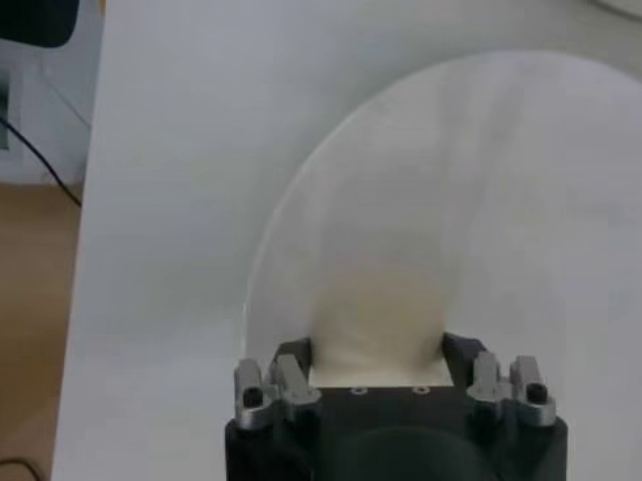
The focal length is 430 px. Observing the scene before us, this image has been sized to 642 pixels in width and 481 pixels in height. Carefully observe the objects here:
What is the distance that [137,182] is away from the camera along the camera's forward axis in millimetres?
234

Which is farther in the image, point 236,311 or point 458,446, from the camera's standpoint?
point 236,311

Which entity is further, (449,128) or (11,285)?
(11,285)

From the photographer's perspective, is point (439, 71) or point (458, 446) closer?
point (458, 446)

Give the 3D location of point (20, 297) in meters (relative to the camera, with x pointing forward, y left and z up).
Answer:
(0.912, 0.600, -0.114)

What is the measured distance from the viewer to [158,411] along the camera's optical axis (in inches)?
9.37

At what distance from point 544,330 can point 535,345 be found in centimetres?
1.1

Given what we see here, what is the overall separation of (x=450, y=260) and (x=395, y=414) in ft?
0.37

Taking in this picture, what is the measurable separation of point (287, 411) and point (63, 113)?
2.501 ft

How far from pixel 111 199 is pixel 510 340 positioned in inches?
9.21

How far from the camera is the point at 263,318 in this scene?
0.728 feet

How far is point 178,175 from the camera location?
0.23m

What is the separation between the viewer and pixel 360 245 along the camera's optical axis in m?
0.23

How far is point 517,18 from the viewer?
0.24m

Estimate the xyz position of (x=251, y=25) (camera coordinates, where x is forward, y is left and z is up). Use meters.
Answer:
(0.234, 0.036, 0.114)

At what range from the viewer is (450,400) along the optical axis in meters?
0.15

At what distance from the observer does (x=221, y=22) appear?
0.23 meters
